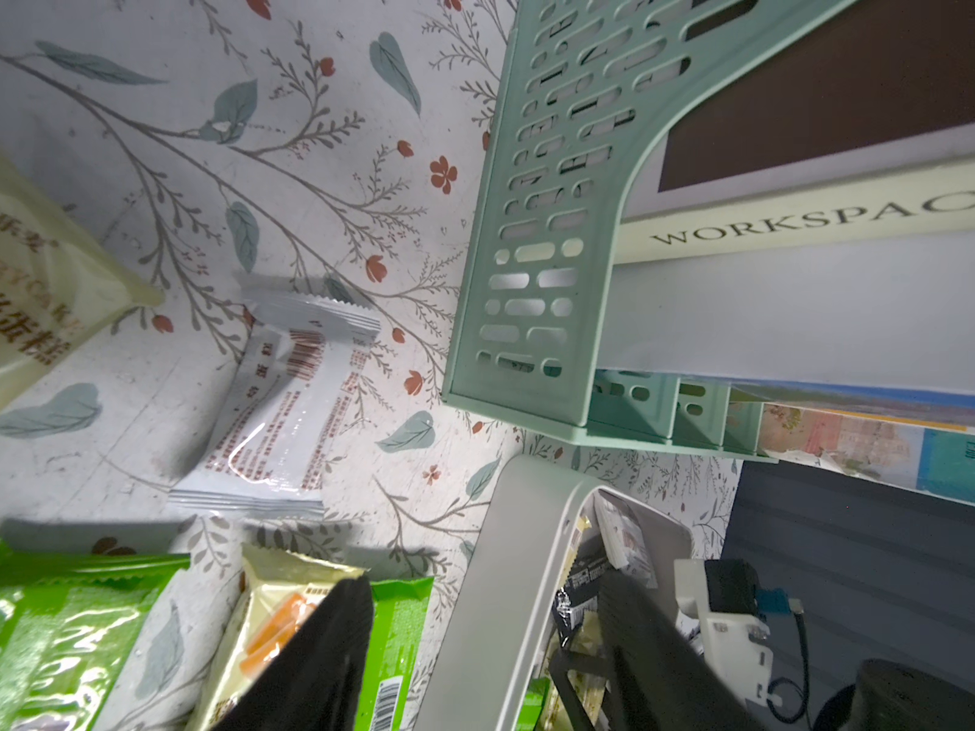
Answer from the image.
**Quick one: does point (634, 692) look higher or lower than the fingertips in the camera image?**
lower

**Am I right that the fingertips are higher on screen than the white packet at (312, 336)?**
no

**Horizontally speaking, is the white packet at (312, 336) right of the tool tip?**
no

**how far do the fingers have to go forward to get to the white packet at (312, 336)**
3.1 inches

